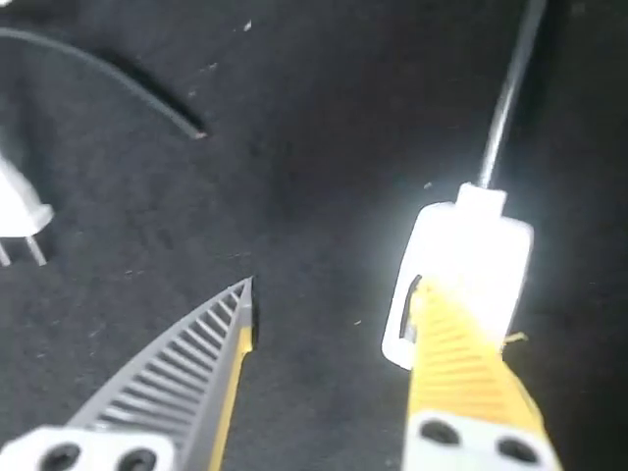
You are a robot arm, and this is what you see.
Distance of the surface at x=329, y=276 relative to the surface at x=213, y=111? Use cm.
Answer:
6.4 cm
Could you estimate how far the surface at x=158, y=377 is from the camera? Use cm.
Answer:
8.9 cm
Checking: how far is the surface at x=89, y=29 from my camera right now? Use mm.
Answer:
138 mm
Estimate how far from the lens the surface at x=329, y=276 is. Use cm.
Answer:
14.6 cm
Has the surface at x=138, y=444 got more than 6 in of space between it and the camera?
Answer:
no
